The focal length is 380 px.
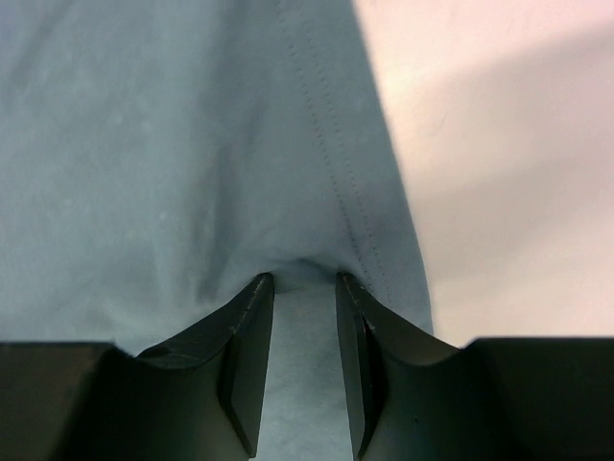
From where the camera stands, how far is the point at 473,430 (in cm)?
3.3

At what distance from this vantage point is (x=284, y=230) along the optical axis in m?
0.148

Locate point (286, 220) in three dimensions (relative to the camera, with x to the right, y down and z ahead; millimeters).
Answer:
(-7, -3, 147)

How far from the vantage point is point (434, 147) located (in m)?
0.136

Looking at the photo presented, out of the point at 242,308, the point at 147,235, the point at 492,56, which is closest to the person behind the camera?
the point at 242,308

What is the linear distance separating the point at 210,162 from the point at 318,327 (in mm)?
82

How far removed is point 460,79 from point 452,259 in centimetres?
6.7

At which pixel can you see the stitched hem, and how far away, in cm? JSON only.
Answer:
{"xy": [336, 163], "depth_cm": 14.2}

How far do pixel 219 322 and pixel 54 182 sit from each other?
102mm

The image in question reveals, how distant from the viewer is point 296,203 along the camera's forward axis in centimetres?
14.5

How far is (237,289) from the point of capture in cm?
15.9

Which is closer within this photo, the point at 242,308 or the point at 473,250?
the point at 242,308

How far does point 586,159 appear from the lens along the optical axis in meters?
0.136

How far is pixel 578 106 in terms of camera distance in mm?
131

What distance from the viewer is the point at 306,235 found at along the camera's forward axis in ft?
0.485

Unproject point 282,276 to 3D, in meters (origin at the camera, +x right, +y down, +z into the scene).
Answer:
(-0.009, 0.019, 0.156)

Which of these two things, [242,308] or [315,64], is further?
[315,64]

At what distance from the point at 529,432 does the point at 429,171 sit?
0.392 feet
